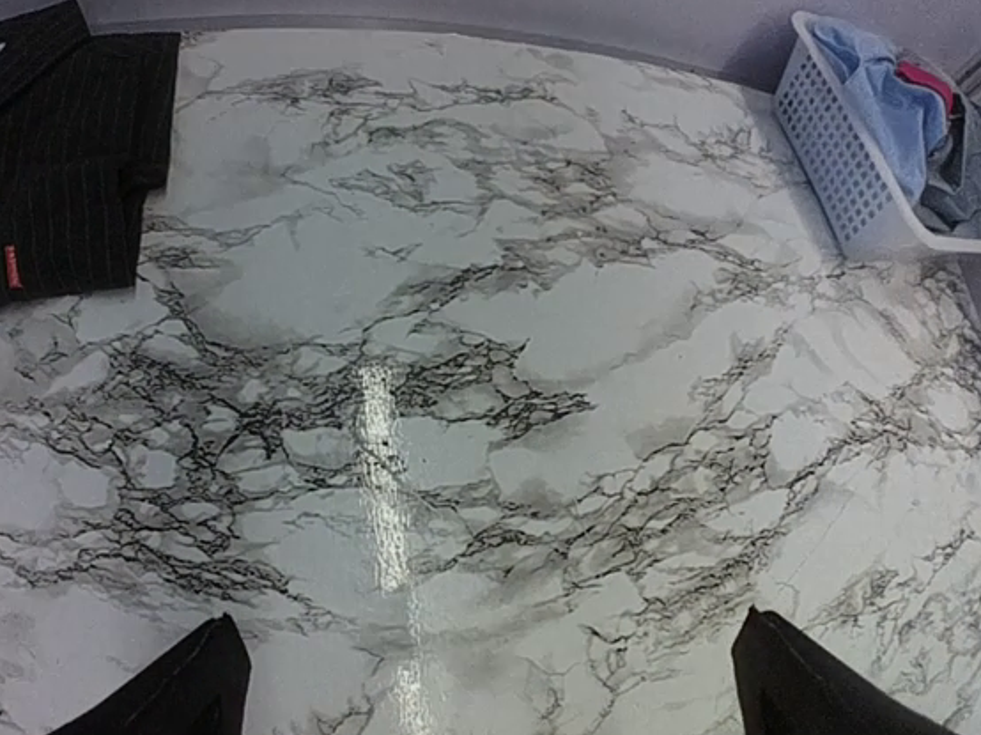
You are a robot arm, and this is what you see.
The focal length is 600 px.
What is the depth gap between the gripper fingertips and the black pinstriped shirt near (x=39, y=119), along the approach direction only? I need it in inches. Approximately 10.7 inches
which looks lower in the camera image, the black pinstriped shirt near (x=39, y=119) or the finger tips The finger tips
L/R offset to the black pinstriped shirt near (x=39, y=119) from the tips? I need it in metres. Left: 0.297 metres
